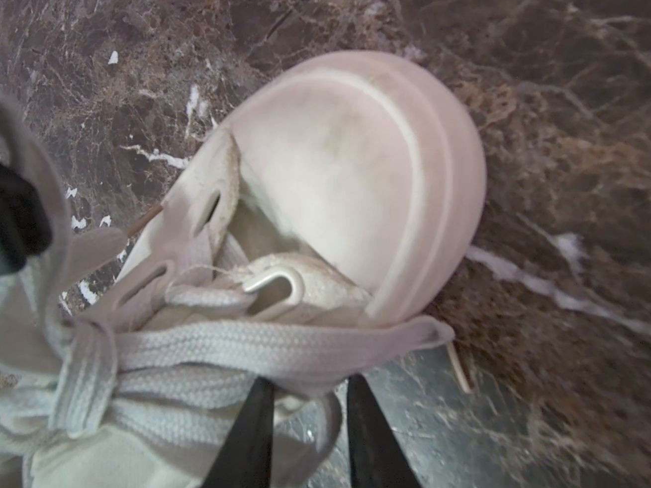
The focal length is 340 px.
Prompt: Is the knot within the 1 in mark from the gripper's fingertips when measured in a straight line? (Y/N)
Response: N

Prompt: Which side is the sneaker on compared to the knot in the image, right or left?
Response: Right

